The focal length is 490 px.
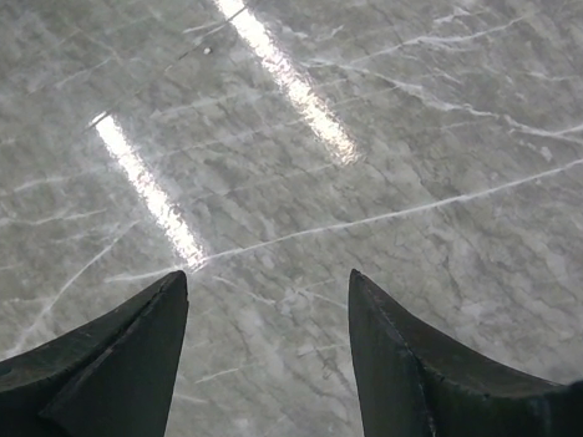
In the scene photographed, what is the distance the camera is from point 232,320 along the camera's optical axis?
1.056 feet

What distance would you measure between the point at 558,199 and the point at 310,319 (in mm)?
170

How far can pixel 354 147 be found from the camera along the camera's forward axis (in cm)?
31.9

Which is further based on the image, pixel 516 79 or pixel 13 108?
pixel 13 108

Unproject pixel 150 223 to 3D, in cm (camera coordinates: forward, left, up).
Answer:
(33.5, 9.7, -0.3)

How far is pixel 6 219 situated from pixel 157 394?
29.8 cm

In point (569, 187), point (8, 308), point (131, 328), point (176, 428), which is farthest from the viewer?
point (8, 308)

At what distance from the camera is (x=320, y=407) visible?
31.0 cm

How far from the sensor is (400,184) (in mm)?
314

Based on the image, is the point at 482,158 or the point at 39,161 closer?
the point at 482,158

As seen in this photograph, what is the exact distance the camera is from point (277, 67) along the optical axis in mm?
330

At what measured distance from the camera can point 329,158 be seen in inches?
12.64

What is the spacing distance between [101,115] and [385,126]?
198 mm

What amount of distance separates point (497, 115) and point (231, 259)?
194mm

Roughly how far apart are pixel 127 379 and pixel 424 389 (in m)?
0.056

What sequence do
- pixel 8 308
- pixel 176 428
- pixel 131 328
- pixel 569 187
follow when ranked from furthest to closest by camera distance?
pixel 8 308
pixel 176 428
pixel 569 187
pixel 131 328

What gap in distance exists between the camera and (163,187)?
0.335 meters

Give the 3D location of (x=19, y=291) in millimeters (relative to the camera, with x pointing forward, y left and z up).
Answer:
(345, 195, -53)

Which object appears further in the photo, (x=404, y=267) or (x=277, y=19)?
(x=277, y=19)

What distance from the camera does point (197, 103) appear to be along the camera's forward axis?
13.23 inches

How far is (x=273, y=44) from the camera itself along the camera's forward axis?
13.07 inches

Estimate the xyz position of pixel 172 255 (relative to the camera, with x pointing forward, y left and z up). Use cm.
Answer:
(33.1, 8.1, -2.5)

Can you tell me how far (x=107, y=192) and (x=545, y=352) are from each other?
11.90 inches
